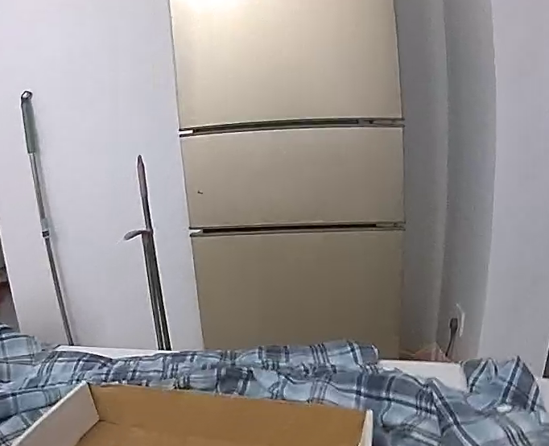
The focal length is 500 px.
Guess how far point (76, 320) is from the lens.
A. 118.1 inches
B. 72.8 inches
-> B. 72.8 inches
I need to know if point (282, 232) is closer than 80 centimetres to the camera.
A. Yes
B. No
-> B. No
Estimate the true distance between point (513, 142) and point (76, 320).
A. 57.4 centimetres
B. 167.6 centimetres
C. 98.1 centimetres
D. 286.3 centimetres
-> B. 167.6 centimetres
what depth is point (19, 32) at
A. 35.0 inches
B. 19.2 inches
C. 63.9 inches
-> C. 63.9 inches
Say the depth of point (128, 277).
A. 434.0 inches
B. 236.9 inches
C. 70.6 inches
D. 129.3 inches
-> C. 70.6 inches
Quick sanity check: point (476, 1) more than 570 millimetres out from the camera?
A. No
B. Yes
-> B. Yes
